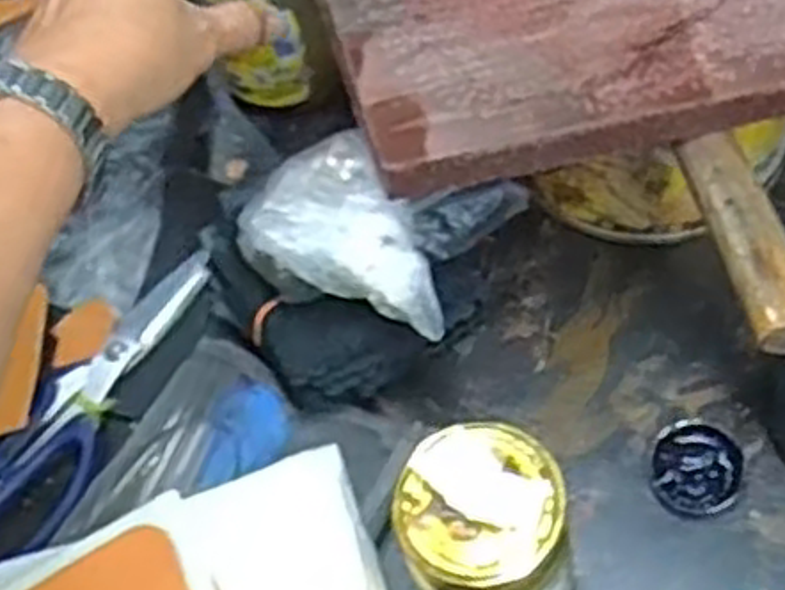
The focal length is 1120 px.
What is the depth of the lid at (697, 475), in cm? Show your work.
Edge pixels: (696, 419), (696, 519)
True size ≈ 4.4 cm
Size in pixels = 519 - 419 = 100 px
Distance = focal length * true size / size in pixels = 1120 * 4.4 / 100 = 49.3 cm
